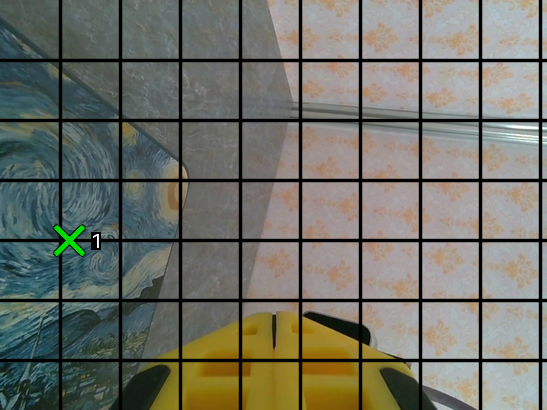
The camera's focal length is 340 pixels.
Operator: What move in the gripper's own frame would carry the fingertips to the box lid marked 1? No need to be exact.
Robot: Move the gripper 8 cm to the left, 1 cm up and 3 cm forward.
